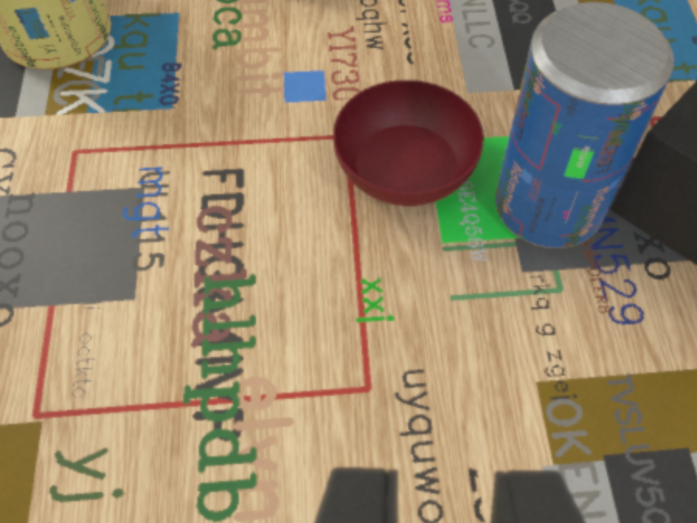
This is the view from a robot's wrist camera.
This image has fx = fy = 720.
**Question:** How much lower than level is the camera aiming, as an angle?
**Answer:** About 57 deg

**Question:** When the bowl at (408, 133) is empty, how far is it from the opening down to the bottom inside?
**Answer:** About 1.0 in

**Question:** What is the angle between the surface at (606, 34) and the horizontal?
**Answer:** About 0 deg

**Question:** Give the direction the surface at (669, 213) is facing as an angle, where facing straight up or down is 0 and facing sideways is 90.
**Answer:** About 90 deg

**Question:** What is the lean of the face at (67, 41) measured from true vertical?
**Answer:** About 0 deg

